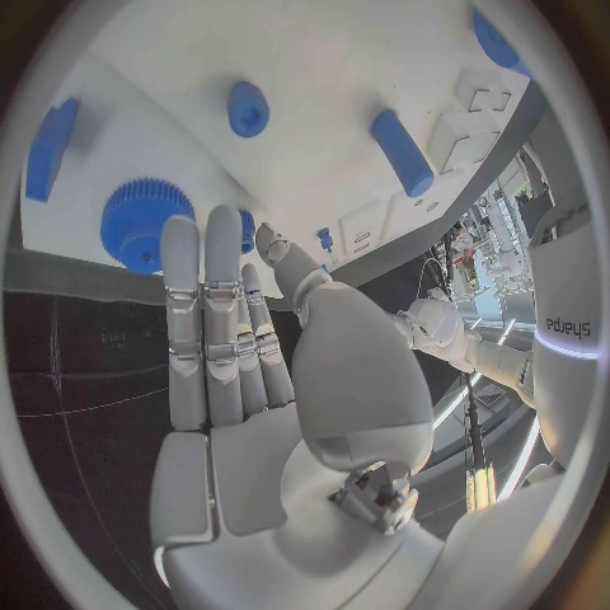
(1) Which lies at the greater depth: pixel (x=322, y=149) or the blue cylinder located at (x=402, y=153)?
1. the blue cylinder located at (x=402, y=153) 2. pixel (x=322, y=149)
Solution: 2
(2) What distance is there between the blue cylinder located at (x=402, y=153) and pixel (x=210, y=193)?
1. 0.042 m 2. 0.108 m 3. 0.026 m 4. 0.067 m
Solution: 2
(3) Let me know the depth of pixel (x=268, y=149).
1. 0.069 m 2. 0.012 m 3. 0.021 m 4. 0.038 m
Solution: 1
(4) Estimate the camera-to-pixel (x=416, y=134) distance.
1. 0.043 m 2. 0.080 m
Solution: 2
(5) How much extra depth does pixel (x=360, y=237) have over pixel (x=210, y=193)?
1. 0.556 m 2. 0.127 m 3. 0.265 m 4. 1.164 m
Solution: 2
